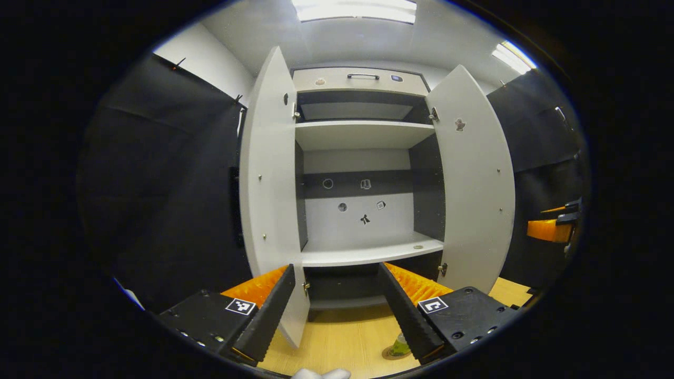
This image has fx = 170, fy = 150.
Question: Looking at this photo, would you say the cabinet at pixel [363, 157] is nearer to the camera than the spot at [425, 281]? (Y/N)
Answer: N.

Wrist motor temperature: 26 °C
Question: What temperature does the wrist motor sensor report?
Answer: The wrist motor sensor reports 26 °C.

Question: How far is the cabinet at pixel [363, 157] from the spot at [447, 137] (meters)?
Answer: 0.365

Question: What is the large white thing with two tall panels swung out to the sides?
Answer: It is a cabinet with shelves inside.

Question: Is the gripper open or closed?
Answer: It is open.

Question: From the camera, how far is the spot at [474, 214] (meters)?
Answer: 0.312

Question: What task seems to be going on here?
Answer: The gripper seems to be opening or closing the cabinet, or about to move something in or out of it.

